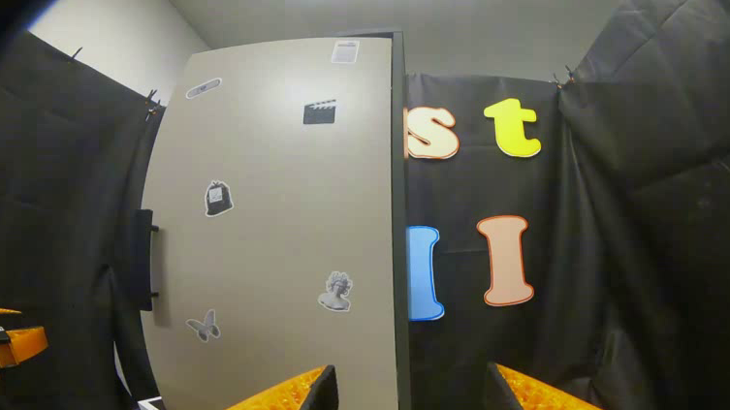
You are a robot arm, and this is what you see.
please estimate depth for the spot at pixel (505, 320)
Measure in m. roughly 0.778 m
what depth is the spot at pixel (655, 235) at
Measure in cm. roughly 46.1 cm
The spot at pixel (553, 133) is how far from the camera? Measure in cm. roughly 95.3 cm
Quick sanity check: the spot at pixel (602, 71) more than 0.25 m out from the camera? yes
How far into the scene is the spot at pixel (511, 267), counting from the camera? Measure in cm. roughly 82.7 cm
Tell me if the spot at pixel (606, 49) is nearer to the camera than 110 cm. yes
